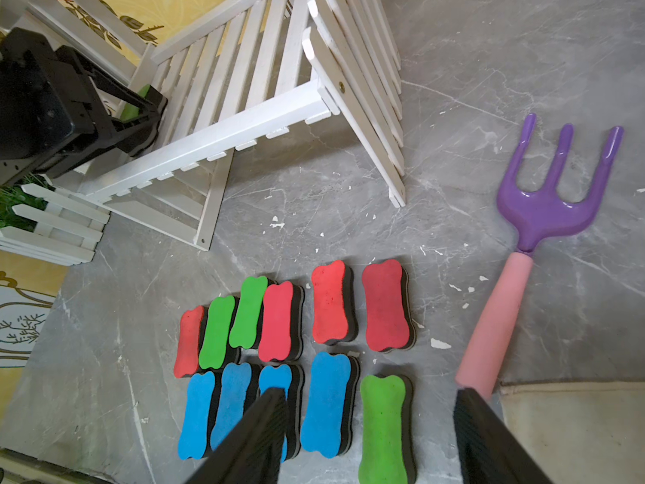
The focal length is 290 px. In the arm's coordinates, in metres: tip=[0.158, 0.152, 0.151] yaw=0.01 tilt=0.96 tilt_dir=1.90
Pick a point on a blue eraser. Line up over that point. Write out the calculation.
Blue eraser: at (334, 373)
Going straight down, the gripper lands at: (447, 391)
Offset right in the picture ≈ -0.088 m
Offset up in the picture ≈ 0.012 m
Picture right, in the arm's axes = (cos(yaw), sin(yaw)) = (cos(0.01), sin(0.01)) = (1.000, 0.010)
Picture up, in the arm's axes = (-sin(yaw), cos(yaw)) = (-0.010, 1.000)
Move = offset right · picture right + offset up · picture up = -0.088 · (1.000, 0.010) + 0.012 · (-0.010, 1.000) = (-0.088, 0.011) m
Goal = tip + move = (0.158, 0.152) + (-0.088, 0.011) = (0.070, 0.163) m
Distance to move = √((-0.088)² + 0.011²) = 0.089 m
Lined up before the move (within 0.02 m)? 0.089 ≥ 0.02, so no
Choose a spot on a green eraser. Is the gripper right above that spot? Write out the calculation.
Green eraser: at (386, 468)
Going straight down, the gripper lands at: (447, 391)
Offset right in the picture ≈ -0.042 m
Offset up in the picture ≈ -0.046 m
Picture right, in the arm's axes = (cos(yaw), sin(yaw)) = (cos(0.01), sin(0.01)) = (1.000, 0.010)
Picture up, in the arm's axes = (-sin(yaw), cos(yaw)) = (-0.010, 1.000)
Move = offset right · picture right + offset up · picture up = -0.042 · (1.000, 0.010) + (-0.046) · (-0.010, 1.000) = (-0.042, -0.046) m
Goal = tip + move = (0.158, 0.152) + (-0.042, -0.046) = (0.116, 0.106) m
Distance to move = √((-0.042)² + (-0.046)²) = 0.062 m
Lined up (within 0.02 m)? 0.062 ≥ 0.02, so no
